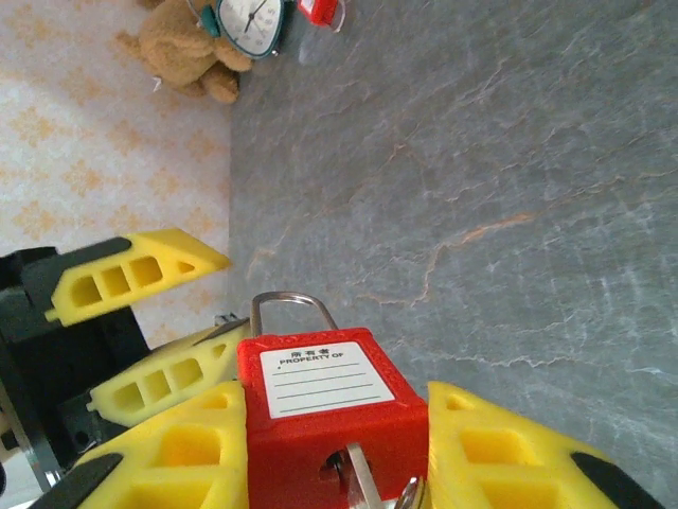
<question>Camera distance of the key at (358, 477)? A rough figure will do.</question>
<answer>Depth: 0.08 m.</answer>
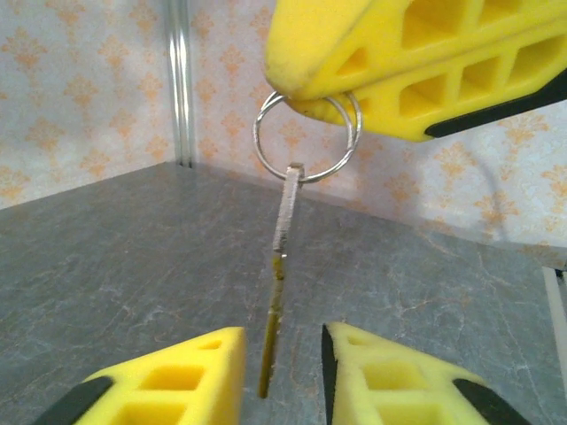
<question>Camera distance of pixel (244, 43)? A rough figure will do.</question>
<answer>Depth: 0.64 m.</answer>
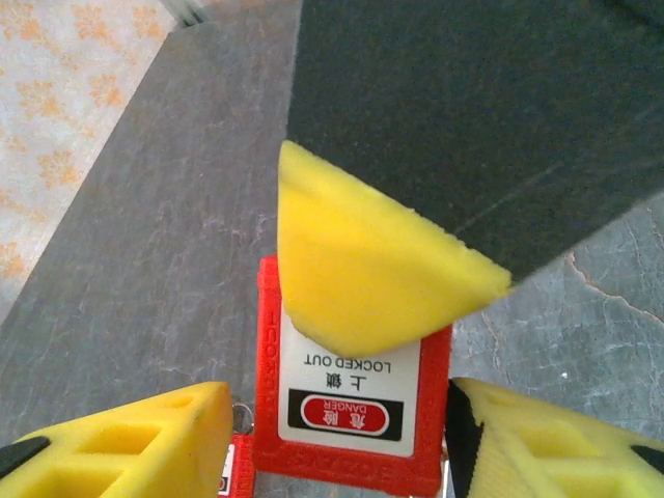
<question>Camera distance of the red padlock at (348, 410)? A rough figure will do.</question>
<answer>Depth: 0.09 m.</answer>
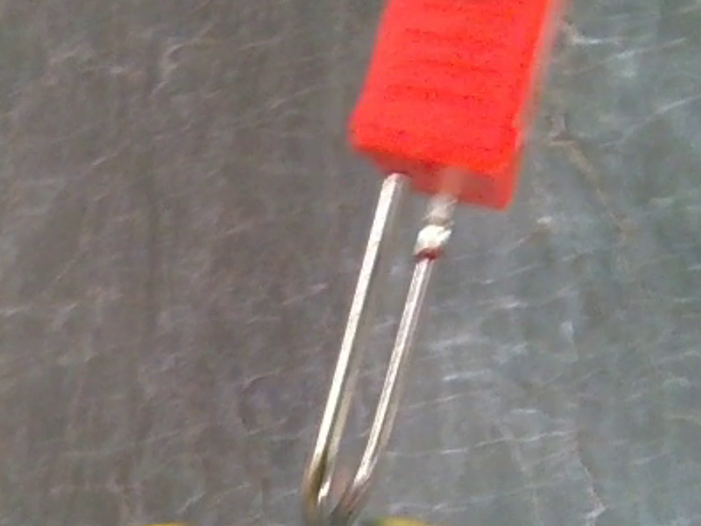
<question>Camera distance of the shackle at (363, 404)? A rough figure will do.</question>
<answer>Depth: 0.27 m.</answer>
